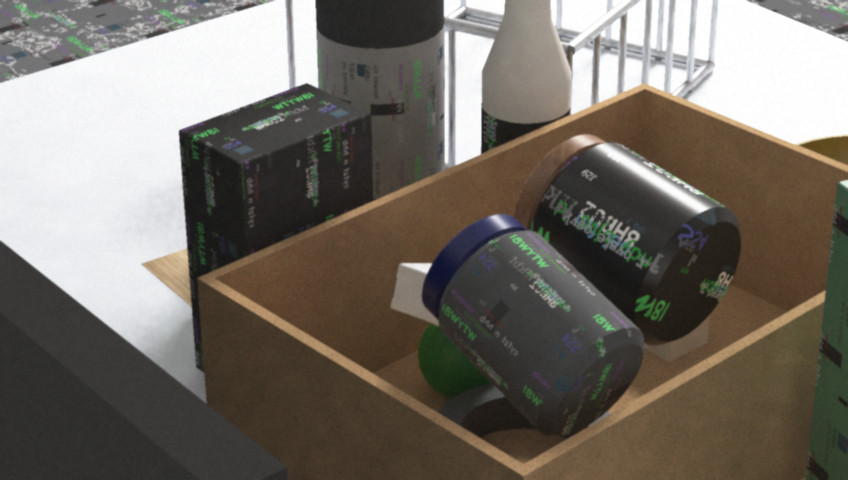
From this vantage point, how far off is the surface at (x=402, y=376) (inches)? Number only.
49.1
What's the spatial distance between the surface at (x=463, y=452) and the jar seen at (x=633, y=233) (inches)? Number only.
7.0
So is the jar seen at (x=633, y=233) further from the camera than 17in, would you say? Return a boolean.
True
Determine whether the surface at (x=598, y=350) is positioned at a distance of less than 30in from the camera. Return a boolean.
False
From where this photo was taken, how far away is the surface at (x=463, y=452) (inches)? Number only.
39.0
